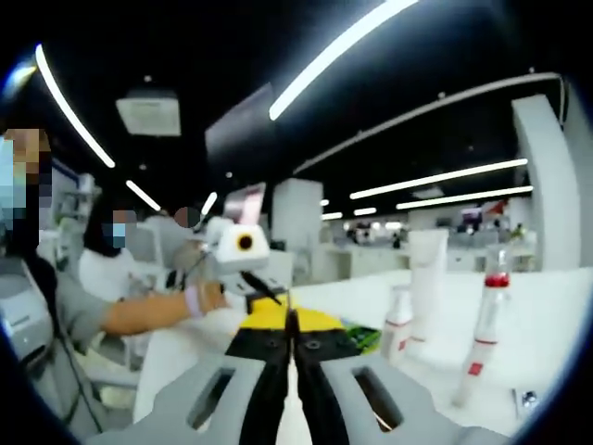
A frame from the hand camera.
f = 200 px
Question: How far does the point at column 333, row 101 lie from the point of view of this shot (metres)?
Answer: around 2.48 meters

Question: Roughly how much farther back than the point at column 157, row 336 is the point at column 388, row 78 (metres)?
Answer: around 1.55 meters

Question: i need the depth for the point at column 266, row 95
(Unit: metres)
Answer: around 0.76 meters

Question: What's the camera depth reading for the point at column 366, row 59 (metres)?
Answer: around 1.61 meters

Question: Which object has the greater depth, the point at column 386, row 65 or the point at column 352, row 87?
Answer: the point at column 352, row 87

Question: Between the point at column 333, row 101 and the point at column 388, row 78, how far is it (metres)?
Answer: around 0.93 meters

